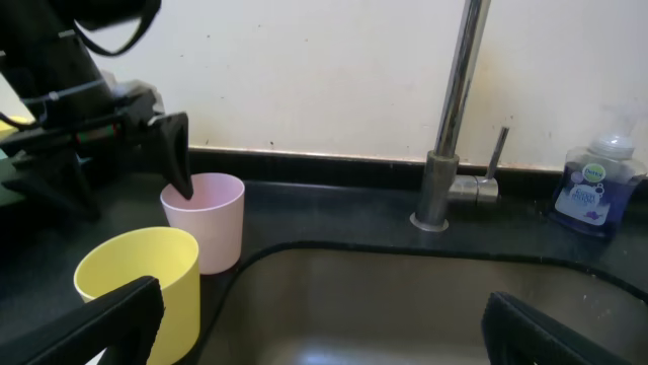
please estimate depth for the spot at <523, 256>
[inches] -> The spot at <523, 256> lies at roughly 15.0 in from the camera.
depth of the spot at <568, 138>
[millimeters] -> The z-distance from the camera to the spot at <568, 138> is 470 mm.
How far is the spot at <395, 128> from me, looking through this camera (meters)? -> The spot at <395, 128> sits 0.477 m from the camera.
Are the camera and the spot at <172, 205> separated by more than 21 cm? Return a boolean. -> true
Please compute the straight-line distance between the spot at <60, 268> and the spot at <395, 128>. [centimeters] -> The segment joining the spot at <60, 268> and the spot at <395, 128> has a length of 43.0 cm.
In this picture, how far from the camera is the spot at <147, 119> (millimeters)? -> The depth of the spot at <147, 119> is 273 mm.
